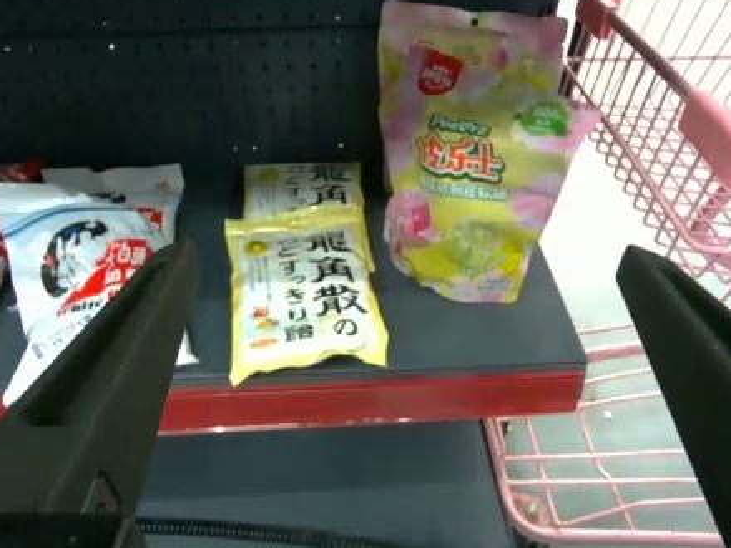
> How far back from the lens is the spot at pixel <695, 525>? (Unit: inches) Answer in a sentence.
From the lens, the spot at pixel <695, 525> is about 28.8 in away.
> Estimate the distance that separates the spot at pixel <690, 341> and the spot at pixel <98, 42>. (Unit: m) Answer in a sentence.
The spot at pixel <690, 341> and the spot at pixel <98, 42> are 0.560 m apart.
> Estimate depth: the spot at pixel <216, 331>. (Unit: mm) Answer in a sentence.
The depth of the spot at pixel <216, 331> is 454 mm.
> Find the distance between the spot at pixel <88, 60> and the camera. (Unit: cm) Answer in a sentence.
Relative to the camera, the spot at pixel <88, 60> sits at a depth of 52.0 cm.
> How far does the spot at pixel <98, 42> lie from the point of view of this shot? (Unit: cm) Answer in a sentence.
The estimated depth of the spot at pixel <98, 42> from the camera is 51.0 cm.
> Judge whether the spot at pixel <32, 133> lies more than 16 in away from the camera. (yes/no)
yes
